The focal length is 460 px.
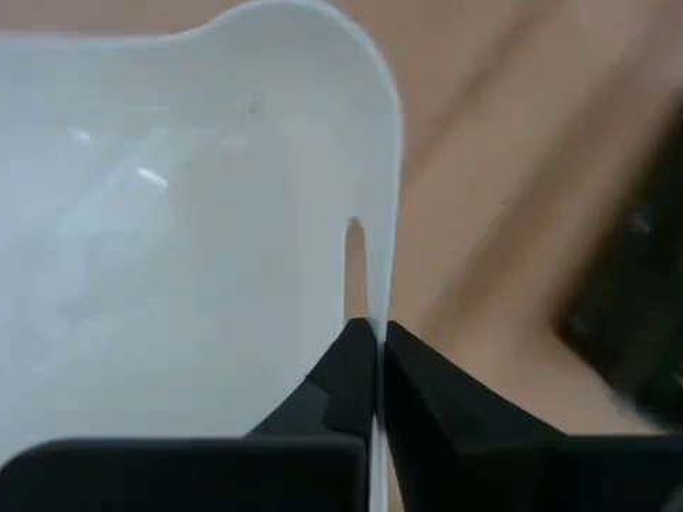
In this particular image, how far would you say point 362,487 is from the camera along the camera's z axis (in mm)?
38

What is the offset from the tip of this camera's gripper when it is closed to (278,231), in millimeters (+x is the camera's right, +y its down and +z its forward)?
(-32, -29, 64)

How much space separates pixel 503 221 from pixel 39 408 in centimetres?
19.6

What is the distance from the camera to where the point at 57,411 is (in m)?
0.165

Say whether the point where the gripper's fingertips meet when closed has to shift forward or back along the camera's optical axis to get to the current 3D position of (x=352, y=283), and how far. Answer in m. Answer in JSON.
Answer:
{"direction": "forward", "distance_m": 0.076}

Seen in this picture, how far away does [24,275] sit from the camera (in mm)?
154

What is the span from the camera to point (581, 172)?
0.669 feet

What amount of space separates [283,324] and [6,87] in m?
0.122

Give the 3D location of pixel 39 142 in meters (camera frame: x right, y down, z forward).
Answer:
(-0.099, -0.037, 0.147)

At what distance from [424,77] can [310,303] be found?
0.098 m

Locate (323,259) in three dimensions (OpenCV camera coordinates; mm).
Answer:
(-7, 1, 180)

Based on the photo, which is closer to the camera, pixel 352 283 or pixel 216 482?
pixel 216 482

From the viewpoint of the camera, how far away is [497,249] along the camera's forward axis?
7.91 inches

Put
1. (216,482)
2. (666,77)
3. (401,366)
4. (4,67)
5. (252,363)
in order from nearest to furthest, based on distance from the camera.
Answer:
1. (216,482)
2. (401,366)
3. (4,67)
4. (252,363)
5. (666,77)

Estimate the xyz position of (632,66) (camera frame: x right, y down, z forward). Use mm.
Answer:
(125, -82, 200)

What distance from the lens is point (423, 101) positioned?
17.8 centimetres

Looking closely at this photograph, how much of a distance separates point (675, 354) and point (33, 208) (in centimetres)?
24.4

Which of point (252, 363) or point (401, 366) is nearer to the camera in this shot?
point (401, 366)

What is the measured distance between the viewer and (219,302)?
172 millimetres

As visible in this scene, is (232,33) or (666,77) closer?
(232,33)

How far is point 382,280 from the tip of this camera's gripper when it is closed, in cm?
7.9

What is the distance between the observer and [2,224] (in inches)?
5.86

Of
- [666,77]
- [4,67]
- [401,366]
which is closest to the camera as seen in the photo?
[401,366]

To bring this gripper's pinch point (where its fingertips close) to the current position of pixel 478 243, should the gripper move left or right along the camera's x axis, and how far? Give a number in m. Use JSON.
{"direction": "right", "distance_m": 0.051}

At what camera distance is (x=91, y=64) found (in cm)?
14.6

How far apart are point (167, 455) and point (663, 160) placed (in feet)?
0.779
